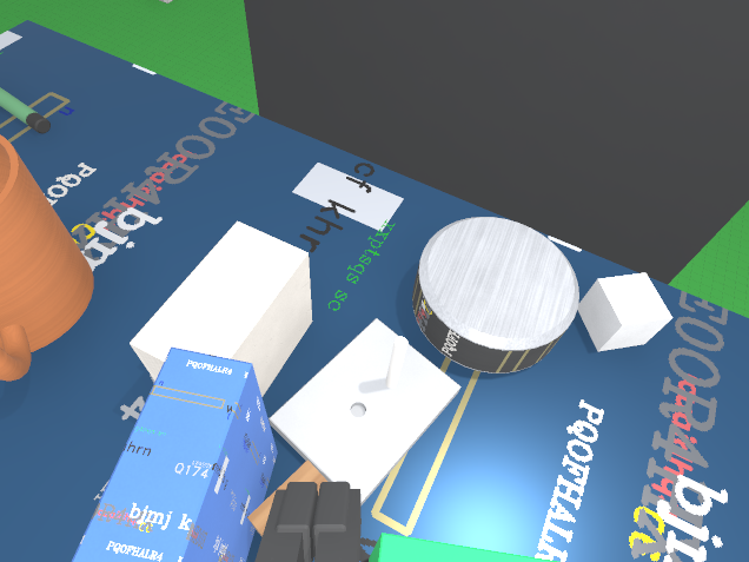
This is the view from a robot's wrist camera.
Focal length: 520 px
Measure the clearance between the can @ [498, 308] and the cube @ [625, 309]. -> 0.5 in.
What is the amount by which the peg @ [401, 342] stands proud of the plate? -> 1.7 in.
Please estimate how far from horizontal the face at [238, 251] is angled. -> 0 degrees.
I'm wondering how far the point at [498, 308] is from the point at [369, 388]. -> 3.0 in.
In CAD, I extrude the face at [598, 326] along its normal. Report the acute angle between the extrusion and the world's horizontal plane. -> 0 degrees.
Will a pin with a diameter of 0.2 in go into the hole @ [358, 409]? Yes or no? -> Yes.
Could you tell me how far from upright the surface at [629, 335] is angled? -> 0 degrees.
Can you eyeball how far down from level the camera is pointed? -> 55 degrees.
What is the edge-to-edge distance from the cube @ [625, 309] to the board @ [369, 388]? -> 3.4 in.
